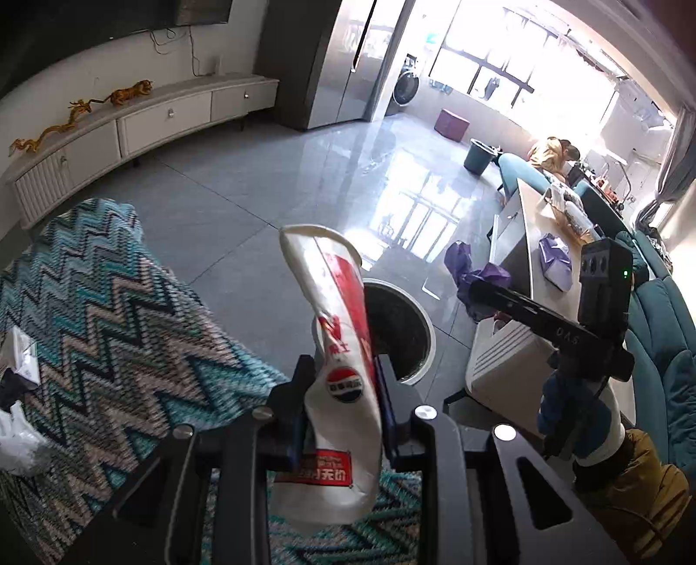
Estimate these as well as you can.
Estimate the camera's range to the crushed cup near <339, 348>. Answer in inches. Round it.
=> About 4 inches from the camera.
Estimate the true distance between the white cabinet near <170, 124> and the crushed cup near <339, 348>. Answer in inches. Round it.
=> Roughly 64 inches.
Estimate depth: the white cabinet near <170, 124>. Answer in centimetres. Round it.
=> Maybe 101 centimetres.
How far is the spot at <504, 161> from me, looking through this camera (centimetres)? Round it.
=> The camera is 180 centimetres from the spot at <504, 161>.
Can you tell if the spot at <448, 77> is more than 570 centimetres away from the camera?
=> no
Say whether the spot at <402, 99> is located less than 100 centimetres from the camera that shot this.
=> no
